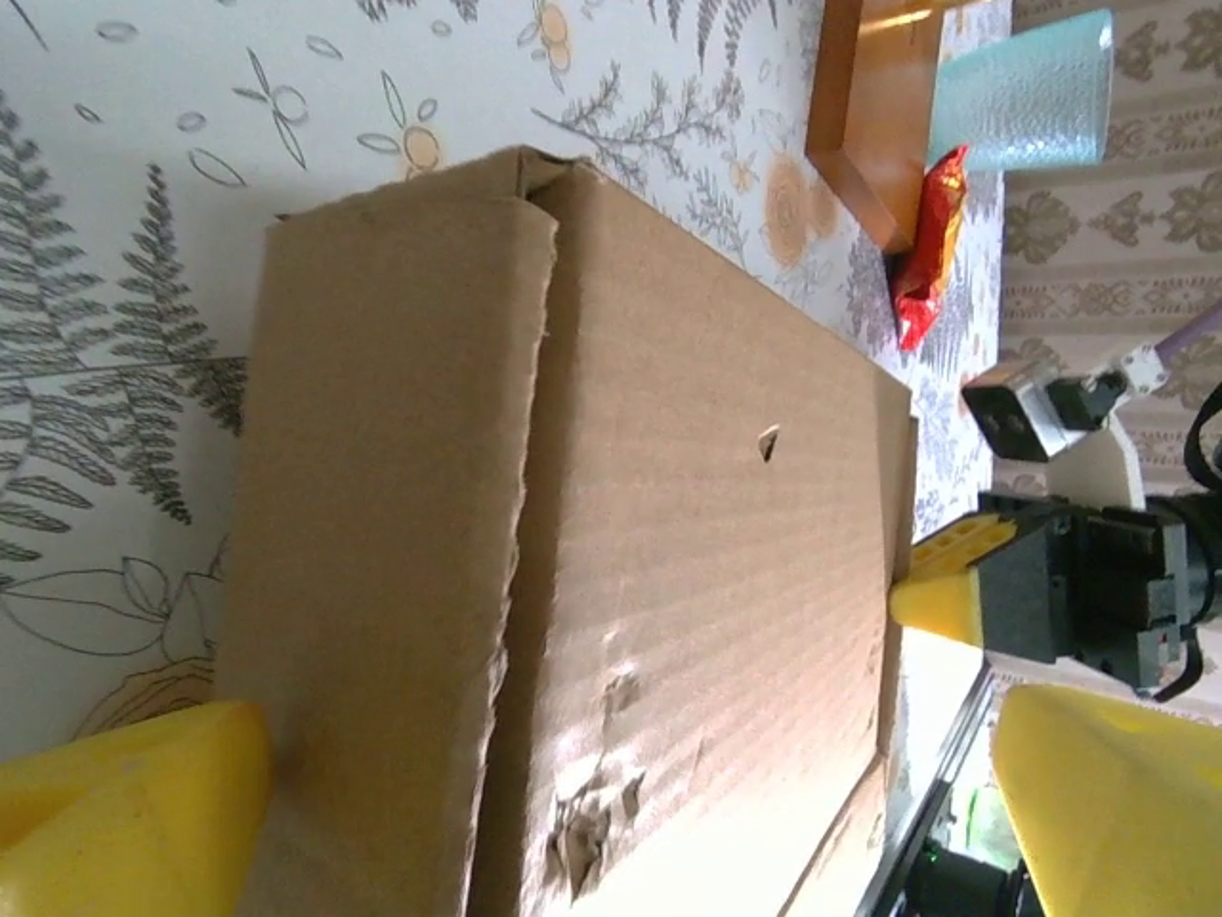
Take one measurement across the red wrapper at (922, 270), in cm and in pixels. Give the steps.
Physical span ≈ 11.8 cm
Opposite edges: (901, 350), (957, 147)
Span in pixels = √((957 − 901)² + (350 − 147)²) = 211 px
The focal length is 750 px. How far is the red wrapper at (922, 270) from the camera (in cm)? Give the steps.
Distance from the camera = focal length × physical span ÷ span in pixels = 750 × 11.8 ÷ 211 = 41.9 cm
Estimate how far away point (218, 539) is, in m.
0.139
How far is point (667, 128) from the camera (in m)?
0.246
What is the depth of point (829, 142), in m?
0.328
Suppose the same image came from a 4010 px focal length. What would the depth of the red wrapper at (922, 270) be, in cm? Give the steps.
Distance from the camera = focal length × physical span ÷ span in pixels = 4010 × 11.8 ÷ 211 = 224.3 cm
